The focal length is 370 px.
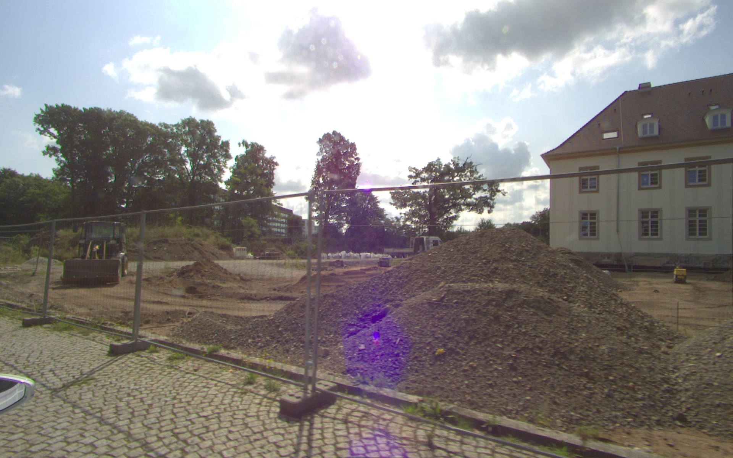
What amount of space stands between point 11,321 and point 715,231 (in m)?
39.1

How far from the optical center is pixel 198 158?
7345cm

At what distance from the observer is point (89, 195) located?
2877 inches

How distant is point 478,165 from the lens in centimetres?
6378

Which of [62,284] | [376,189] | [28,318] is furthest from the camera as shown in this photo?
[62,284]

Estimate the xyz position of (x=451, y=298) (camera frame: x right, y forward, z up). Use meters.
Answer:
(1.24, 5.50, -0.88)

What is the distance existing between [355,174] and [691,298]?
5936cm

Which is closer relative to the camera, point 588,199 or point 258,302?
point 258,302

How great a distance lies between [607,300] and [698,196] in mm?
31041

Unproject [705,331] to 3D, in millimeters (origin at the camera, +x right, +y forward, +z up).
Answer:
(8333, 9218, -2252)

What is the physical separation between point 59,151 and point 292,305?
90.1 meters

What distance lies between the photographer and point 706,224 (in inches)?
1124

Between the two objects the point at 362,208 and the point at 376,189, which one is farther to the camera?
the point at 362,208

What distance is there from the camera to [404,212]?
6659 centimetres

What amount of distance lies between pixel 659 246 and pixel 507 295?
106 feet

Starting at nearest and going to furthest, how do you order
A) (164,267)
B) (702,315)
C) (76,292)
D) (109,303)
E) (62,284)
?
(109,303) < (702,315) < (76,292) < (62,284) < (164,267)

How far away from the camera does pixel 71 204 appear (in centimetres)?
7921

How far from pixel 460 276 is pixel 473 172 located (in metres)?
69.2

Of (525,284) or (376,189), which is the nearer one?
(376,189)

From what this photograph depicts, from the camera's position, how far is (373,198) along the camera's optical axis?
64.1m

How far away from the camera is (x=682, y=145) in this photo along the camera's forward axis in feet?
95.5

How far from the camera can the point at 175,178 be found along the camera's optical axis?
7665 centimetres

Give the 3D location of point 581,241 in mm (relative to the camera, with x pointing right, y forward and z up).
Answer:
(18780, 32777, -450)
